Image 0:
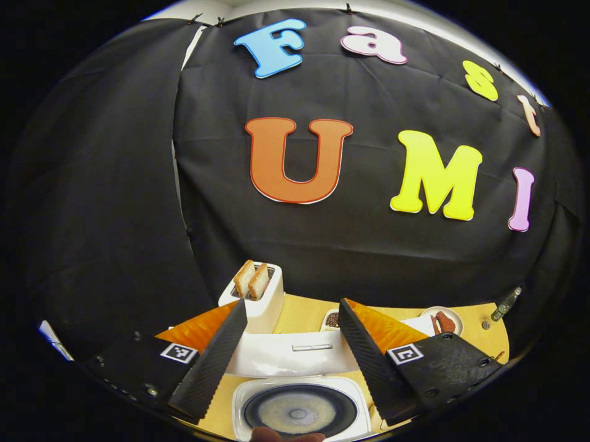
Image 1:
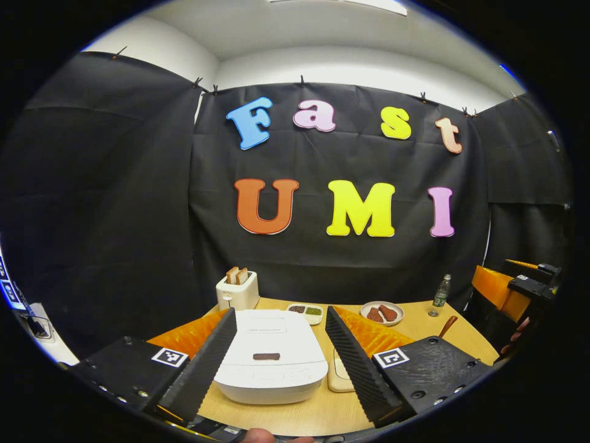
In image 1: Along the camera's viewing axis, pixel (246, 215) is 0.922 m out.
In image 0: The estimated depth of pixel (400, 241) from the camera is 0.573 m.
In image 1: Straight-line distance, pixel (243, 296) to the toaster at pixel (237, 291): 0.033 m.
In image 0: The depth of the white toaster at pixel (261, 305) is 0.392 m.
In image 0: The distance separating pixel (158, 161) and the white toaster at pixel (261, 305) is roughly 0.556 m.
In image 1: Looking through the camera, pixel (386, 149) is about 0.853 m away.
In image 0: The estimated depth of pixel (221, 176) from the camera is 0.593 m.
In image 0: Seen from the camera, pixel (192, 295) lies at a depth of 0.669 m.
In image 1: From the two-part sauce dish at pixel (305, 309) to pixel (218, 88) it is 1.471 m.
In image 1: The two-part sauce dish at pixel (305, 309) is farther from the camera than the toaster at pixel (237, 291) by 0.130 m.
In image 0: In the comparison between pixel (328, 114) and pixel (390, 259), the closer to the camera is pixel (328, 114).
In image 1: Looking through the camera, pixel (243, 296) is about 0.608 m away.
